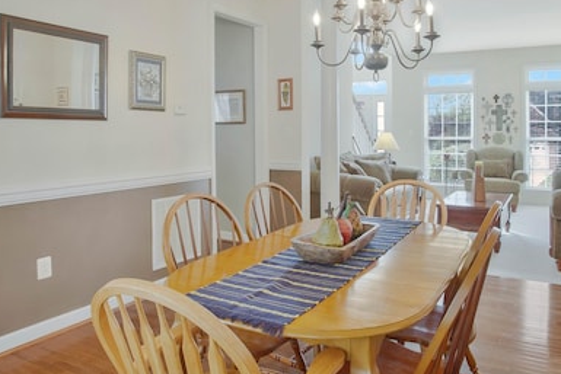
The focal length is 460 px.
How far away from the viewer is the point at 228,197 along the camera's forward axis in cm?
496

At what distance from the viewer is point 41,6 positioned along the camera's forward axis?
263 cm

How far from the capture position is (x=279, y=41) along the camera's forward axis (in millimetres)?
4442

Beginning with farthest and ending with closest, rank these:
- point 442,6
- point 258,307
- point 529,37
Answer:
1. point 529,37
2. point 442,6
3. point 258,307

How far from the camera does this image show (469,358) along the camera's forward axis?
2.03 metres

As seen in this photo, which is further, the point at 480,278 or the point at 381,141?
the point at 381,141

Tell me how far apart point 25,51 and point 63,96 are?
0.33m

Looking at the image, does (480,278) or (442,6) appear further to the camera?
(442,6)

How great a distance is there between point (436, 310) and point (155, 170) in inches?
88.4

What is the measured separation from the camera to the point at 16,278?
8.80 feet

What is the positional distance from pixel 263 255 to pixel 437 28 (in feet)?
17.6

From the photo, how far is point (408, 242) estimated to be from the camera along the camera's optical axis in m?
2.06

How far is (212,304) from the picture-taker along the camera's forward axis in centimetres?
139

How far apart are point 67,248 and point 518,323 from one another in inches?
112

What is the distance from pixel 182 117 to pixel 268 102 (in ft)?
3.79

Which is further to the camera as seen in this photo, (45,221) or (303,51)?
(303,51)

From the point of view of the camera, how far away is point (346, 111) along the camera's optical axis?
6538mm

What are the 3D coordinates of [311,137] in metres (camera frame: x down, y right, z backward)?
(-0.53, 0.32, -4.78)

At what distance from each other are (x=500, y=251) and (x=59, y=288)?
4.00 m

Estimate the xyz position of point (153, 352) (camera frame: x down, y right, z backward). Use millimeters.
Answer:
(342, -264, -1014)

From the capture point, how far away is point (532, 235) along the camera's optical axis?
5333 mm

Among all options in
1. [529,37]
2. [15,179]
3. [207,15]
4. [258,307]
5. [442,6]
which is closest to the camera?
[258,307]

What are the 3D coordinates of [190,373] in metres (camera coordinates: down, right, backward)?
(0.37, -0.18, -0.98)
